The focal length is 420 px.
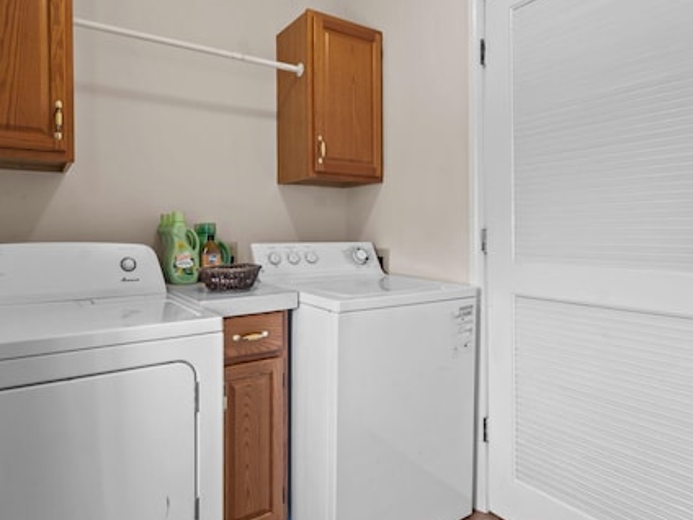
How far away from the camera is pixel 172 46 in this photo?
5.95ft

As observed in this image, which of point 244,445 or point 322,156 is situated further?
point 322,156

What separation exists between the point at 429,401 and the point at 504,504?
567 mm

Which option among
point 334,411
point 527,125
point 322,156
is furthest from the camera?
point 322,156

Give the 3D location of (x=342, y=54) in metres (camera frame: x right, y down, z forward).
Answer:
(-0.03, -1.04, 2.12)

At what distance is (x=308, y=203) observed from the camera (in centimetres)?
244

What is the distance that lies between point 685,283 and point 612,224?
0.25 m

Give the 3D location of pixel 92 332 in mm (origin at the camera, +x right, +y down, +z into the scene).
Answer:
(-623, 177, 968)

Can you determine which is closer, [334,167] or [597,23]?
[597,23]

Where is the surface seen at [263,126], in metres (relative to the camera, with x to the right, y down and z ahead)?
(-0.46, -0.73, 2.22)

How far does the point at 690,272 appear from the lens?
4.49 feet

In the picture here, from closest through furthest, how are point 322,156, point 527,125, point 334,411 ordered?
1. point 334,411
2. point 527,125
3. point 322,156

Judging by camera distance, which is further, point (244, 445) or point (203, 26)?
point (203, 26)

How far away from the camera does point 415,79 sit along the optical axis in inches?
82.5

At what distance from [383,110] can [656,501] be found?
189 centimetres

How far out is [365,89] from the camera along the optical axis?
2222 mm

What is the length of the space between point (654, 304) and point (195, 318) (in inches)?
53.8

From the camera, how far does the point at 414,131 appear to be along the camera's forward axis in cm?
212

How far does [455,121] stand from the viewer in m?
1.92

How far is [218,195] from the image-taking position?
2079 mm

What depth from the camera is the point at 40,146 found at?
1.31m

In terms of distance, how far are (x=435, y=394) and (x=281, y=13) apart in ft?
6.75

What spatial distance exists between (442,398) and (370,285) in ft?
1.69
